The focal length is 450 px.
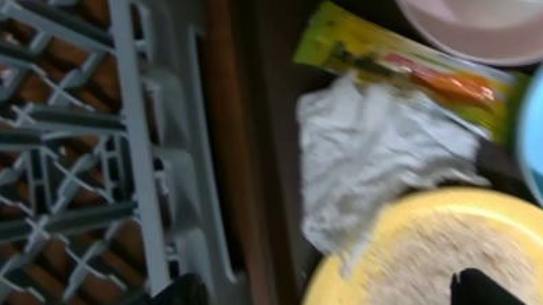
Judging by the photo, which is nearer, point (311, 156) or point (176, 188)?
point (176, 188)

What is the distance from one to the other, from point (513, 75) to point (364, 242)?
13.1 centimetres

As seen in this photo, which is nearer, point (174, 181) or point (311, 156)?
point (174, 181)

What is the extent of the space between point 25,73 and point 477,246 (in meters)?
0.302

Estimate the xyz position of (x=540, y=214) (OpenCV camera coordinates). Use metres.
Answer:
(0.151, 0.035, 0.237)

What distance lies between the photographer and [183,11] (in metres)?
0.256

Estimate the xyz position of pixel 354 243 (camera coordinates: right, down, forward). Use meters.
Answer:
(0.048, 0.052, 0.256)

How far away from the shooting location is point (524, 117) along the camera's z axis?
217 millimetres

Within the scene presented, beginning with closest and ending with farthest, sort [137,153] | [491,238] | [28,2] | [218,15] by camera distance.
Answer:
[137,153]
[28,2]
[491,238]
[218,15]

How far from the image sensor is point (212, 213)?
0.248 meters

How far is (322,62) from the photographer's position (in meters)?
0.270

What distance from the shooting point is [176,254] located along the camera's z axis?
208 mm

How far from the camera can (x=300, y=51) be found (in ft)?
0.898

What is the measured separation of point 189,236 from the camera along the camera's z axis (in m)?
0.226

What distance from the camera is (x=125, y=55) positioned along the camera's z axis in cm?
19.7

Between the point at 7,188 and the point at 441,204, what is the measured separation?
26.8 centimetres

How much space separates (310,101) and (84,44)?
0.450 ft

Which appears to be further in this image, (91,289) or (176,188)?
(91,289)

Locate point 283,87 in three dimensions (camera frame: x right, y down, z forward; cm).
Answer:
(0.9, -4.1, 28.2)

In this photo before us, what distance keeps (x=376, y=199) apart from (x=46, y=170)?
20.3 centimetres

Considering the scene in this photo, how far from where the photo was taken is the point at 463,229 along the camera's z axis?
254mm

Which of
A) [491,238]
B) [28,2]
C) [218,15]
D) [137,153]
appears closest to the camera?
[137,153]

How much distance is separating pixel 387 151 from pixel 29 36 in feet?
0.787
